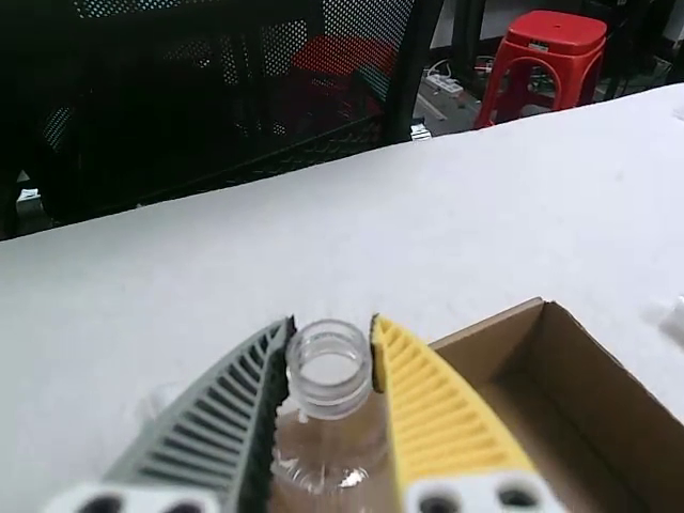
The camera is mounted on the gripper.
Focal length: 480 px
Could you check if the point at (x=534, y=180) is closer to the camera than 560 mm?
Yep

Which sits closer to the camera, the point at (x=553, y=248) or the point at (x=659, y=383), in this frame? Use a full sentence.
Looking at the point at (x=553, y=248) and the point at (x=659, y=383), the camera sits closer to the point at (x=659, y=383).

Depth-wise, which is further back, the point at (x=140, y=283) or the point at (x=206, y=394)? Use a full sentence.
Depth comparison of the point at (x=140, y=283) and the point at (x=206, y=394): the farther is the point at (x=140, y=283).

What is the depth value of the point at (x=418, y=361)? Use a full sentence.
The camera sees the point at (x=418, y=361) at a depth of 118 mm.

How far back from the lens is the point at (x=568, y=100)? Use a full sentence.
In camera coordinates, the point at (x=568, y=100) has a depth of 1561 mm.

